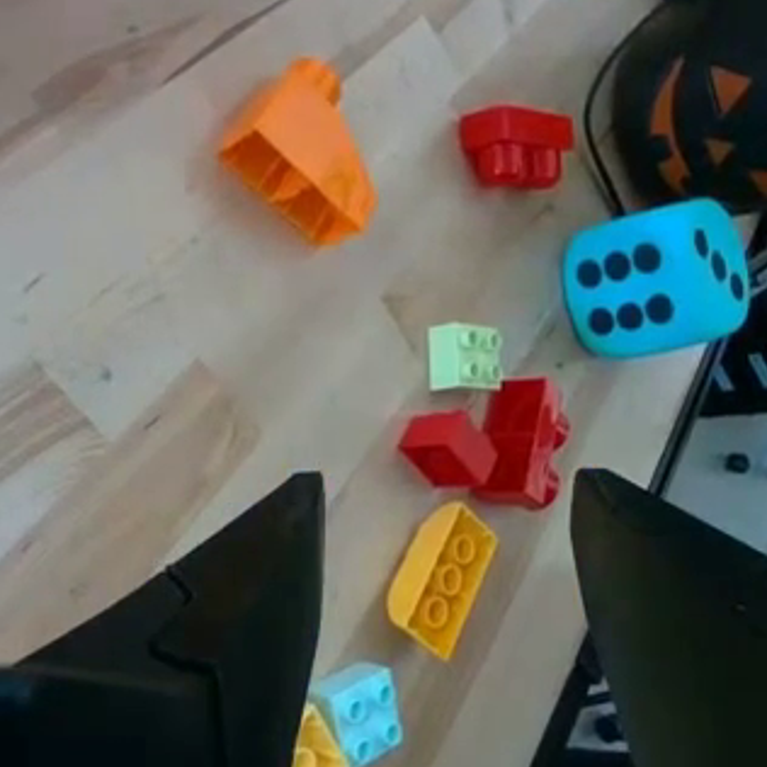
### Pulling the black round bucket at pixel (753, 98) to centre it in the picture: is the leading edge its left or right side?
left

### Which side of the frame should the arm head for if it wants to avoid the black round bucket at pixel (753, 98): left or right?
left

